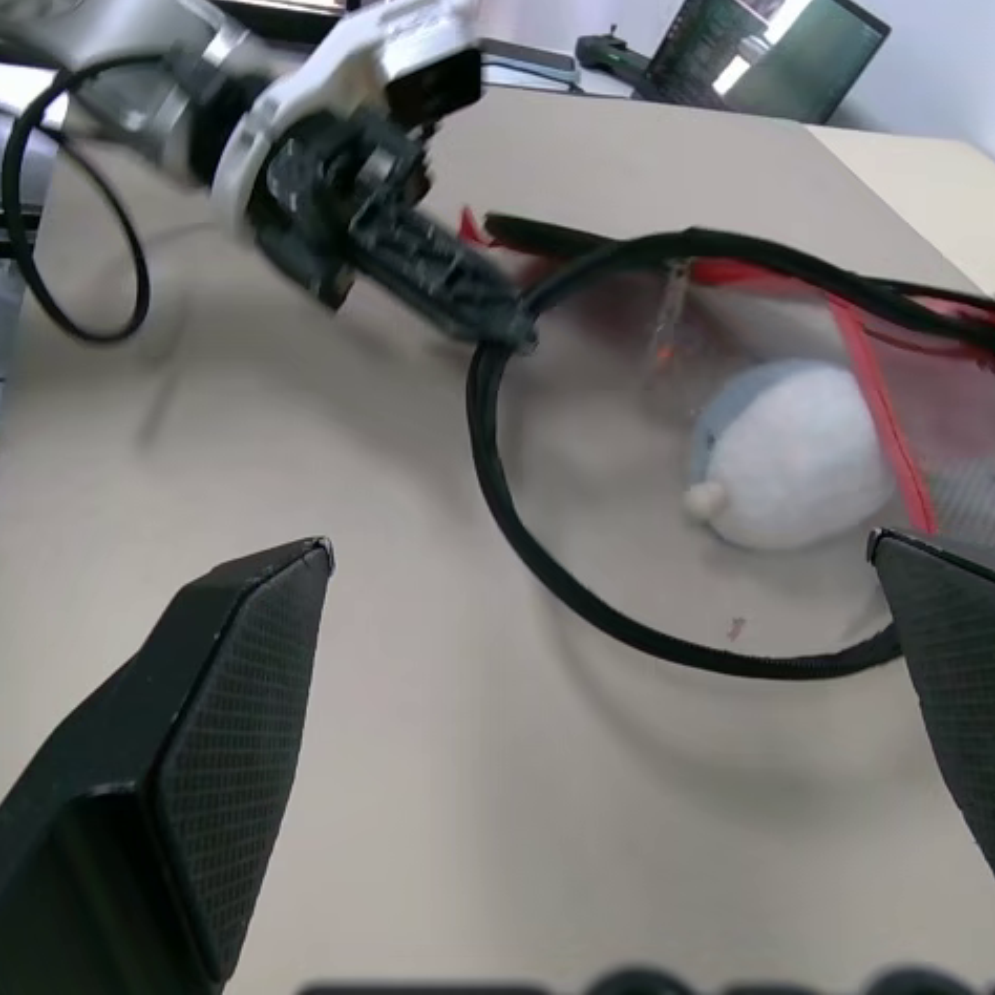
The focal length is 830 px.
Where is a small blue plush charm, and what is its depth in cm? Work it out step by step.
Location: (790, 471)
Endpoints: (689, 488), (874, 424)
Apparent size = √((874 − 689)² + (488 − 424)²) = 196 px
True size ≈ 7.5 cm
Distance = focal length × true size ÷ apparent size = 830 × 7.5 ÷ 196 = 31.8 cm
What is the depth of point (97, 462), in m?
0.308
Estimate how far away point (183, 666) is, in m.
0.068
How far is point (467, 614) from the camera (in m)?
0.292
